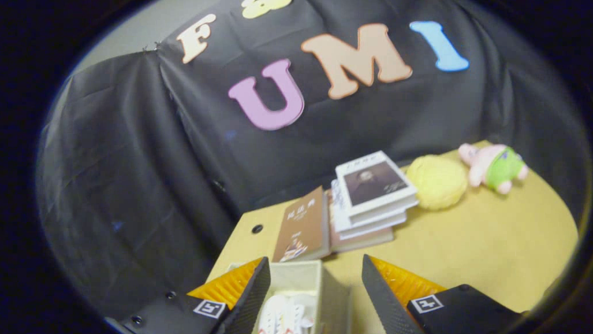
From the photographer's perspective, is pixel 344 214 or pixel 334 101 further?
pixel 334 101

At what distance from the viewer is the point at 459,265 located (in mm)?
208

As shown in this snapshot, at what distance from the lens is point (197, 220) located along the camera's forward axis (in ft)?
2.443

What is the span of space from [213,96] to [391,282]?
942mm

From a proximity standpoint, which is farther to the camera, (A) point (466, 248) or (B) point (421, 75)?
(B) point (421, 75)

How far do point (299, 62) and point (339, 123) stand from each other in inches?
13.00

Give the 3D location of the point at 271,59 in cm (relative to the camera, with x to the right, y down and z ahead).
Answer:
(-11.3, -50.5, 65.1)

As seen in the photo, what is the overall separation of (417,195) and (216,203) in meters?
0.843

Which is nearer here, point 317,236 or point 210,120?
point 317,236

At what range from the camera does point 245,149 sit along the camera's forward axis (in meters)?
0.857

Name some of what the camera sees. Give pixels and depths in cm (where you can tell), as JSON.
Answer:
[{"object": "brown book", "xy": [302, 226], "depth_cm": 48.4}, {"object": "yellow fluffy ball", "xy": [437, 181], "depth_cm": 35.2}, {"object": "table", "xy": [491, 249]}, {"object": "open beige storage box", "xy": [327, 313], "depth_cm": 16.7}]

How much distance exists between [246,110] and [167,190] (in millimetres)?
513

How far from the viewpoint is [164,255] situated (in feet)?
1.682

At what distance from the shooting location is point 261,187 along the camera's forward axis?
0.925 meters

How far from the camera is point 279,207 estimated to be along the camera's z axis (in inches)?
30.90

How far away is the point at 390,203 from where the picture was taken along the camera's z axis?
0.356m

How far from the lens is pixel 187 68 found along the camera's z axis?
716mm

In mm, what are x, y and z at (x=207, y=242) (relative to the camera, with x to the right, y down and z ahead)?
(-417, 375, 732)
